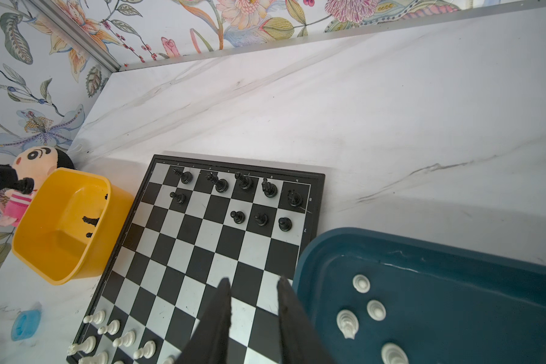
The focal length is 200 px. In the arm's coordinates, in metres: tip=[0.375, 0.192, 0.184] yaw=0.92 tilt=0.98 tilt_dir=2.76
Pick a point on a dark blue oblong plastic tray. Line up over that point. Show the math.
Dark blue oblong plastic tray: pixel (466, 302)
Spot straight below the gripper: (304, 284)
Error right in the picture ≈ 0.142 m
Error up in the picture ≈ -0.014 m
Picture right, in the arm's axes = (cos(yaw), sin(yaw)) = (cos(0.92), sin(0.92)) = (0.606, 0.796)
Picture up, in the arm's axes = (-sin(yaw), cos(yaw)) = (-0.796, 0.606)
Move = error right * picture right + error up * picture up = 0.142 * (0.606, 0.796) + (-0.014) * (-0.796, 0.606) = (0.097, 0.105) m
Goal = tip + move = (0.375, 0.192) + (0.097, 0.105) = (0.472, 0.297) m
Length of the move = sqrt(0.097^2 + 0.105^2) = 0.143 m
Lined up before moving (within 0.02 m)? 0.143 >= 0.02, so no
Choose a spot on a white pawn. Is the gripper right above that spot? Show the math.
White pawn: pixel (144, 352)
Spot straight below the gripper: (304, 284)
Error right in the picture ≈ -0.197 m
Error up in the picture ≈ -0.070 m
Picture right, in the arm's axes = (cos(yaw), sin(yaw)) = (cos(0.92), sin(0.92)) = (0.606, 0.796)
Picture up, in the arm's axes = (-sin(yaw), cos(yaw)) = (-0.796, 0.606)
Move = error right * picture right + error up * picture up = -0.197 * (0.606, 0.796) + (-0.070) * (-0.796, 0.606) = (-0.064, -0.199) m
Goal = tip + move = (0.375, 0.192) + (-0.064, -0.199) = (0.311, -0.007) m
Length of the move = sqrt((-0.064)^2 + (-0.199)^2) = 0.209 m
Lined up (within 0.02 m)? 0.209 >= 0.02, so no
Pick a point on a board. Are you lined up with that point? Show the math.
Board: pixel (183, 246)
Spot straight below the gripper: (304, 284)
Error right in the picture ≈ -0.164 m
Error up in the picture ≈ 0.046 m
Picture right, in the arm's axes = (cos(yaw), sin(yaw)) = (cos(0.92), sin(0.92)) = (0.606, 0.796)
Picture up, in the arm's axes = (-sin(yaw), cos(yaw)) = (-0.796, 0.606)
Move = error right * picture right + error up * picture up = -0.164 * (0.606, 0.796) + 0.046 * (-0.796, 0.606) = (-0.136, -0.103) m
Goal = tip + move = (0.375, 0.192) + (-0.136, -0.103) = (0.239, 0.089) m
Length of the move = sqrt((-0.136)^2 + (-0.103)^2) = 0.171 m
Lined up (within 0.02 m)? 0.171 >= 0.02, so no
